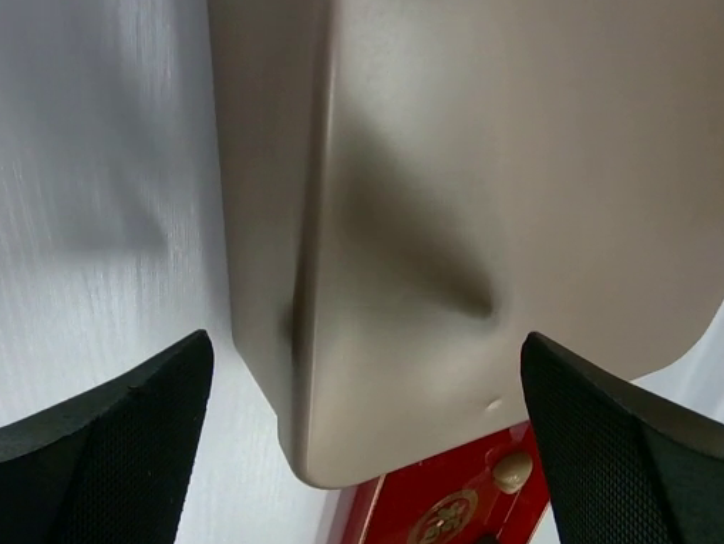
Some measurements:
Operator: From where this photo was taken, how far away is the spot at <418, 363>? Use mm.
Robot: 147 mm
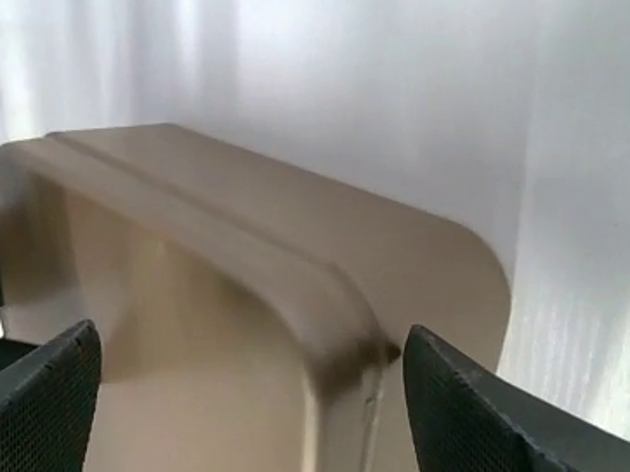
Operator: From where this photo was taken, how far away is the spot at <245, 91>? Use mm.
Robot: 245 mm
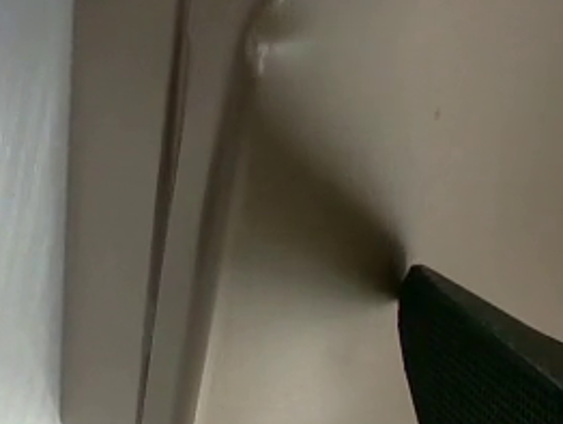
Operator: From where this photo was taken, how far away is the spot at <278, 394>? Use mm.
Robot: 156 mm
